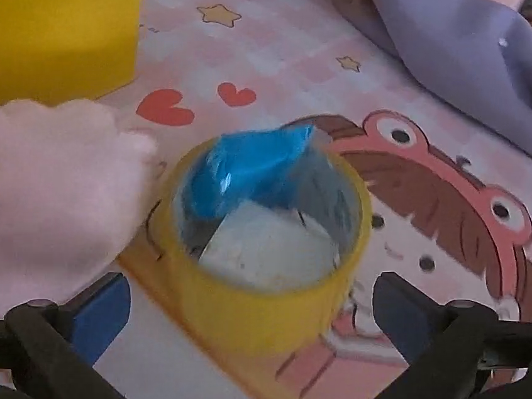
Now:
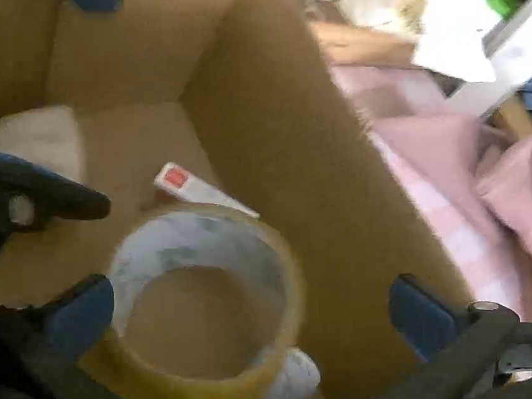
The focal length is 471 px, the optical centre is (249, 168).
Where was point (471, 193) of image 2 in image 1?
out of view
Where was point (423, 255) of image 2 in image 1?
out of view
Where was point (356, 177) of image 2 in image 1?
out of view
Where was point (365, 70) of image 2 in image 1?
out of view
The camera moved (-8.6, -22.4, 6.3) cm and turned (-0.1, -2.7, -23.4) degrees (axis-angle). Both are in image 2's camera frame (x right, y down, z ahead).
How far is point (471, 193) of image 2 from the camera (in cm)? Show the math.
In image 1: out of view, so can't triangulate
Depth by eye ≈ 35.1 cm
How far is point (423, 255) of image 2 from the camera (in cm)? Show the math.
In image 1: out of view, so can't triangulate
Depth by eye ≈ 16.4 cm
